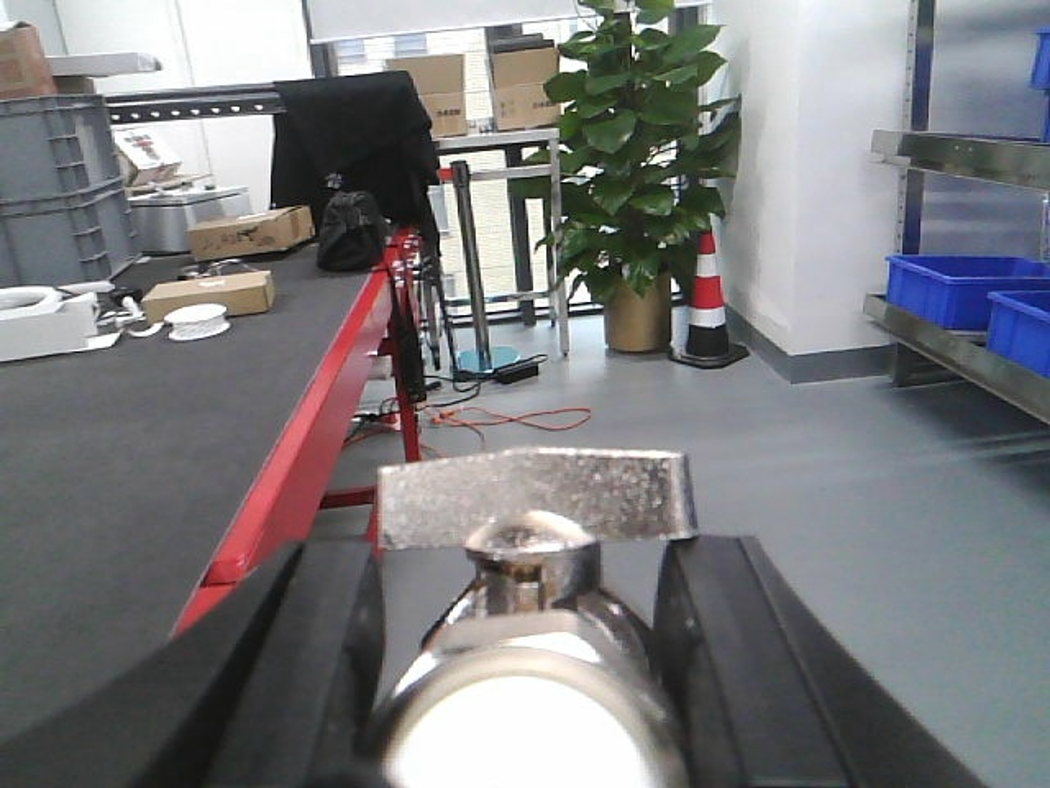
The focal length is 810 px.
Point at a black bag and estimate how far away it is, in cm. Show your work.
Pixel: (348, 232)
Edges: (320, 231), (388, 231)
Span in pixels = 388 - 320 = 68 px
True span ≈ 16.4 cm
Depth = focal length · true span / span in pixels = 810 · 16.4 / 68 = 195.4 cm
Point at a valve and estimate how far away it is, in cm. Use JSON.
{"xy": [535, 496], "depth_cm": 11.9}
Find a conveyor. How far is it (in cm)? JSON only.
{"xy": [150, 476], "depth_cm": 92.7}
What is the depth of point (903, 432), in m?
2.382
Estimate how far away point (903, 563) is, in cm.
182.8
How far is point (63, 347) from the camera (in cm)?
143.3
